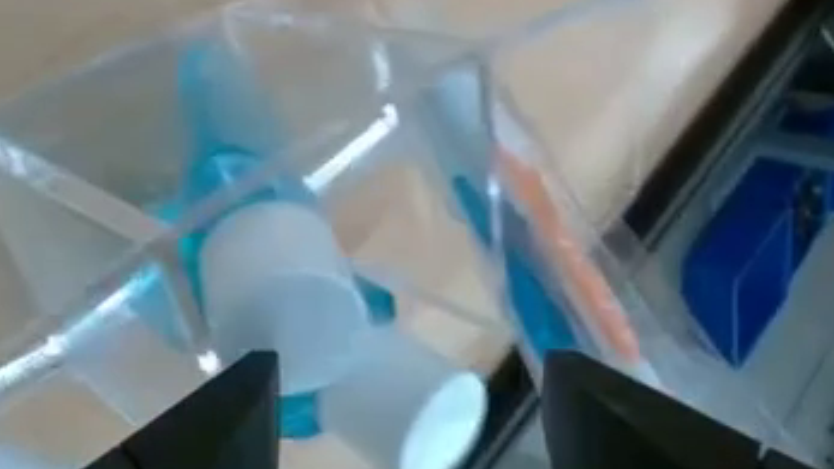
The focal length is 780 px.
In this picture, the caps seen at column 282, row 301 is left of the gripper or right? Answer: left
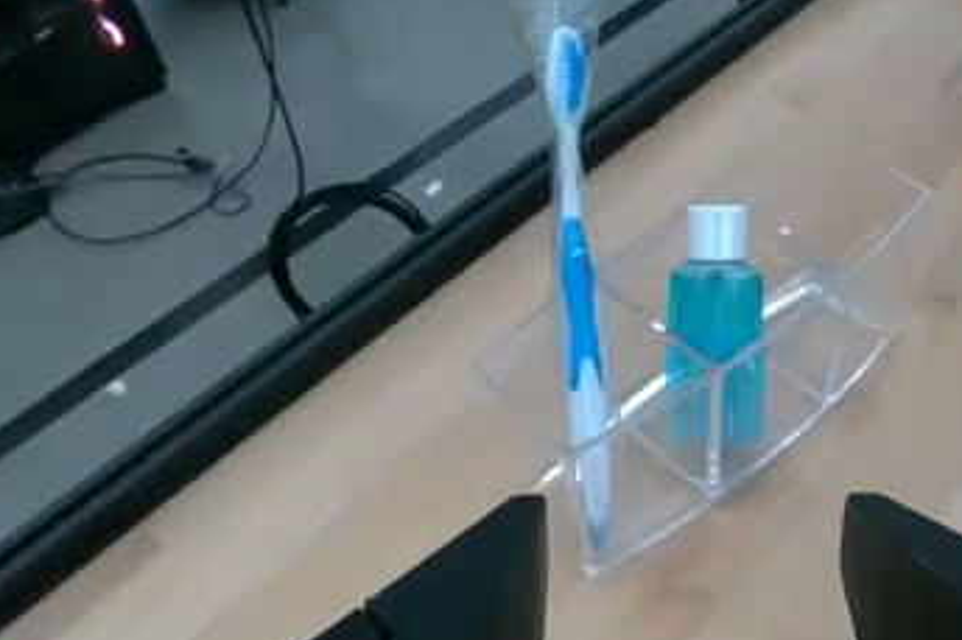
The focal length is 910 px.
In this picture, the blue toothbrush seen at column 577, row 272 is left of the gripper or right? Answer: left
